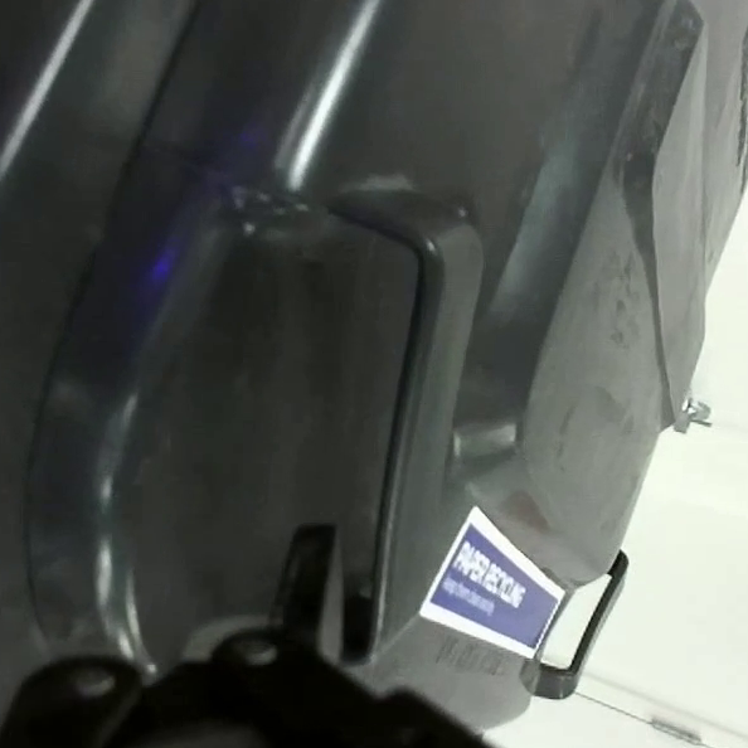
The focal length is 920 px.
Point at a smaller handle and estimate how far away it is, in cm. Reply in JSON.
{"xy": [552, 681], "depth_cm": 45.2}
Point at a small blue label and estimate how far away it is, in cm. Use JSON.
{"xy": [496, 596], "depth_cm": 32.0}
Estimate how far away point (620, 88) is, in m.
0.23
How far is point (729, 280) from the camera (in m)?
1.50
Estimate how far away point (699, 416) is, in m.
2.10
